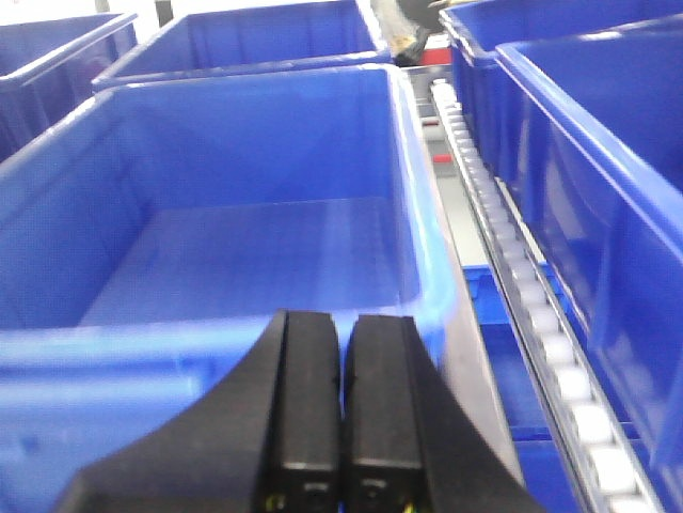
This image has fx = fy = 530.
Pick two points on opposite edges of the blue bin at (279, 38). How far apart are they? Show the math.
Physical span ≈ 33.9 cm
Edges: (129, 53), (379, 29)
Apparent span = √((379 − 129)² + (53 − 29)²) = 251 px
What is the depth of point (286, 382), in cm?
9.6
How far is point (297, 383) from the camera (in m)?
0.096
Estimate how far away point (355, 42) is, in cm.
96.7
